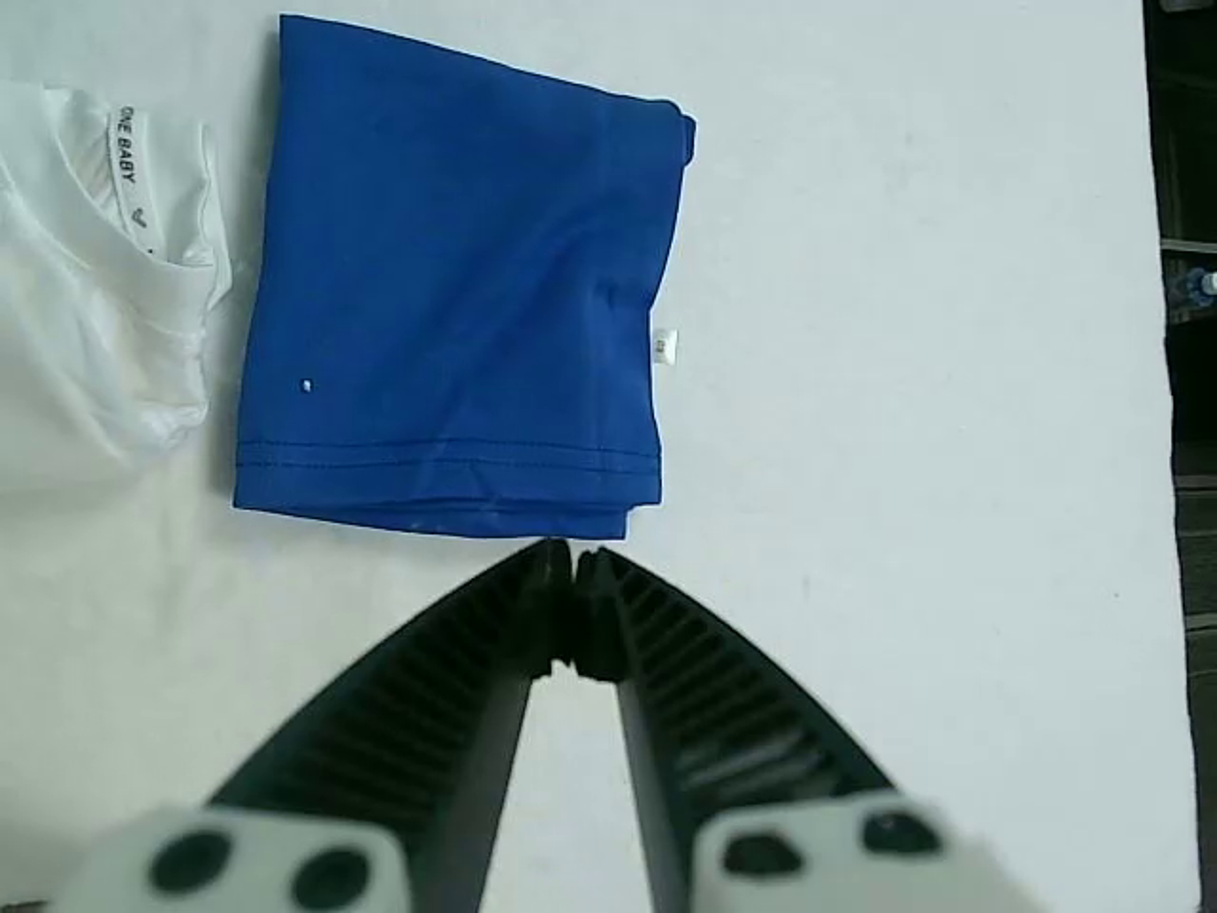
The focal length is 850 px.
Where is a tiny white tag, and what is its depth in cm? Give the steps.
Location: (128, 122)
Edges: (123, 107), (143, 248)
Apparent size = √((143 - 123)² + (248 - 107)²) = 142 px
Physical size ≈ 4.6 cm
Distance from the camera = focal length · physical size / apparent size = 850 · 4.6 / 142 = 27.5 cm
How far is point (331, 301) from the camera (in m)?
0.276
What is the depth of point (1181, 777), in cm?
42.2
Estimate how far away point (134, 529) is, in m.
0.269
